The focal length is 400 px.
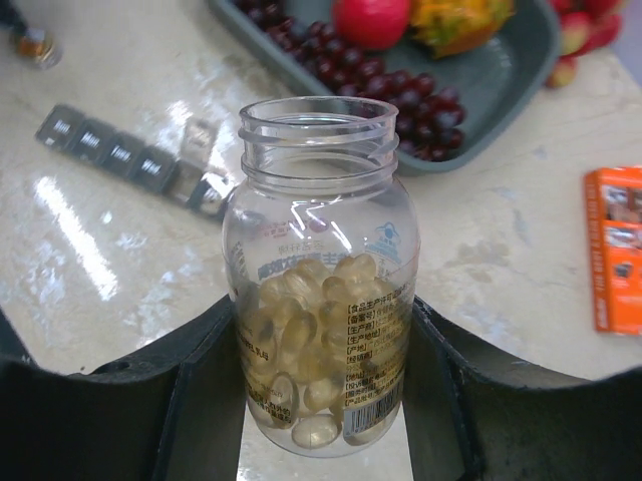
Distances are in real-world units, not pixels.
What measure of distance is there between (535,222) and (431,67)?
20.3cm

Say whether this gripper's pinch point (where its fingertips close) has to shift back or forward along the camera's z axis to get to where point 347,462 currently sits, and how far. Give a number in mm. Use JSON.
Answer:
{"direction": "forward", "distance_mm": 193}

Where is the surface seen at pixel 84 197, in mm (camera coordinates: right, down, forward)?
(-220, -44, 352)

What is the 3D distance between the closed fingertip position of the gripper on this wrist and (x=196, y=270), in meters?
0.237

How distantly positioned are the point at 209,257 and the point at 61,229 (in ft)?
0.424

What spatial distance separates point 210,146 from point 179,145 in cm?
2.9

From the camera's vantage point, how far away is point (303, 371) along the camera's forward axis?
99 millimetres

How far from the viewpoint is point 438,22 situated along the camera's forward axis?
374mm

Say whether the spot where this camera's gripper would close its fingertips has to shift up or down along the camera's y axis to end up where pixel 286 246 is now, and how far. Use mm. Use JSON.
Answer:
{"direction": "up", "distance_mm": 18}

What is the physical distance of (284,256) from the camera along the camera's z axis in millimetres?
90

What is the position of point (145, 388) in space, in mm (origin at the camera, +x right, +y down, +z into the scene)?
(-29, 22, 61)

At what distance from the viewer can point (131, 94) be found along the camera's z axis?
37.8 cm

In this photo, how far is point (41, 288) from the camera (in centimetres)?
33.1

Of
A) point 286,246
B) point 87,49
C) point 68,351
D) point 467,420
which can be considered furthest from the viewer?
point 87,49

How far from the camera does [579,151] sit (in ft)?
1.471

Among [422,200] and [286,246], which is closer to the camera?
[286,246]

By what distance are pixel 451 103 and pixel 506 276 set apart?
0.594 ft

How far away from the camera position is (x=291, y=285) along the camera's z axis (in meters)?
0.092

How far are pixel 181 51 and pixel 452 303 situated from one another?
37.1 cm

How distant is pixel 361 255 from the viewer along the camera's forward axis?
0.089 metres

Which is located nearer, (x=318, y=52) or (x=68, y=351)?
(x=68, y=351)

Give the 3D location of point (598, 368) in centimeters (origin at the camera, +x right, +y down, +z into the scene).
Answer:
(27.6, 12.4, 39.9)

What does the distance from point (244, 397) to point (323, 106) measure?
3.59 inches

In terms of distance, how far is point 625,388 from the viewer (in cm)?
3.6

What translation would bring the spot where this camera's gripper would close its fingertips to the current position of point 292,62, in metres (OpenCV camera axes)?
(-0.030, -0.178, 0.191)

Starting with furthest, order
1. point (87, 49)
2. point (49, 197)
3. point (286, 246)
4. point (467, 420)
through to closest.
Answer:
point (87, 49), point (49, 197), point (286, 246), point (467, 420)

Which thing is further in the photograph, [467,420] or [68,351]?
[68,351]
